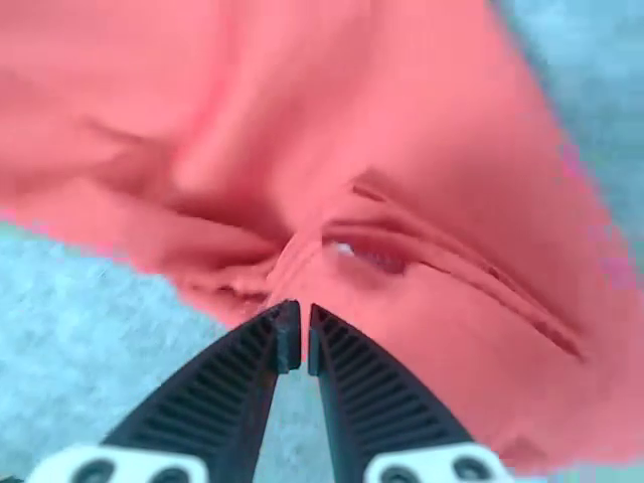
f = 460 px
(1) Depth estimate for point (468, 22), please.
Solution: ~14.9 cm
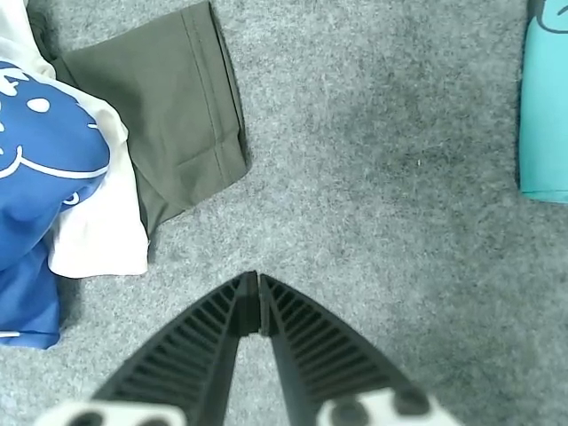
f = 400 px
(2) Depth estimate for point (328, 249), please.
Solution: ~23.5 cm
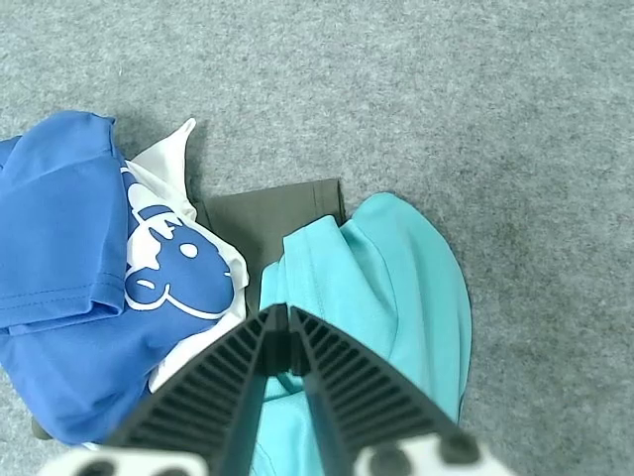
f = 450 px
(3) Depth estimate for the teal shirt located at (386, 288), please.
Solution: ~26.9 cm
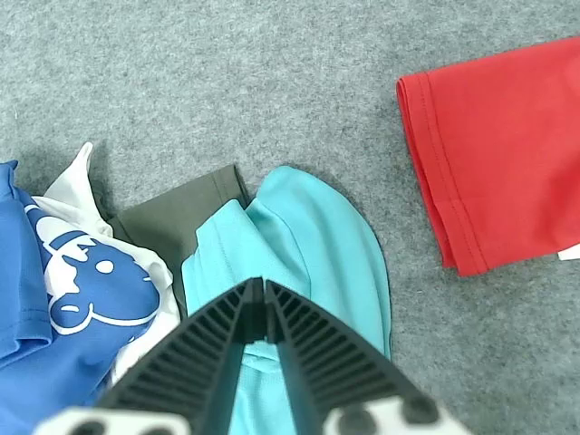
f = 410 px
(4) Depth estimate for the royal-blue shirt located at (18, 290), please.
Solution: ~22.9 cm
